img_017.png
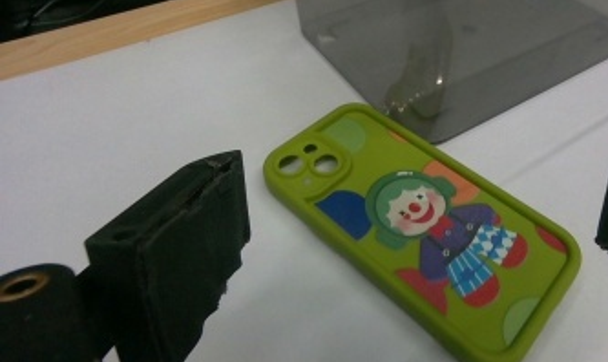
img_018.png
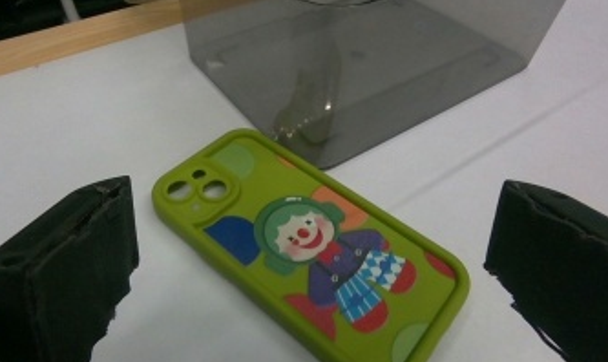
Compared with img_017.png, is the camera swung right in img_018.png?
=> yes
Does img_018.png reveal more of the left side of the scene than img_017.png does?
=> no
